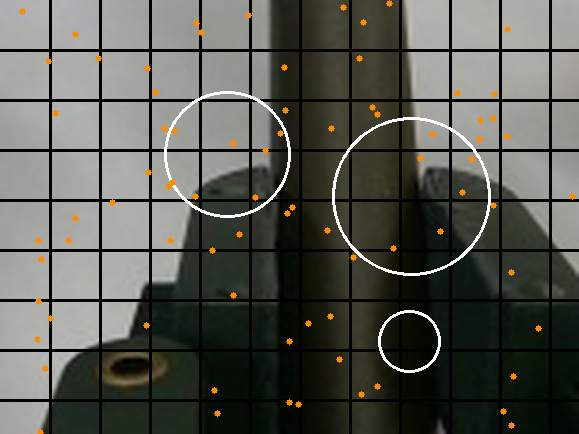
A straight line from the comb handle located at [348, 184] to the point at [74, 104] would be nineteen centimetres long.
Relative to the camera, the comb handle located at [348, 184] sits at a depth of nine centimetres.
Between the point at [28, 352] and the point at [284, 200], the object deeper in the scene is the point at [28, 352].
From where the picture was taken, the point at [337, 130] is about nine centimetres away.
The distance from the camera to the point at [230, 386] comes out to seven centimetres.
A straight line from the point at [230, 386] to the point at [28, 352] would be fifteen centimetres long.
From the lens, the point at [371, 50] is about ten centimetres away.
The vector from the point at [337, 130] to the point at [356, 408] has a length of three centimetres.
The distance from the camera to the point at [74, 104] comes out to twenty-six centimetres.
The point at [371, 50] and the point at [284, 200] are two centimetres apart.
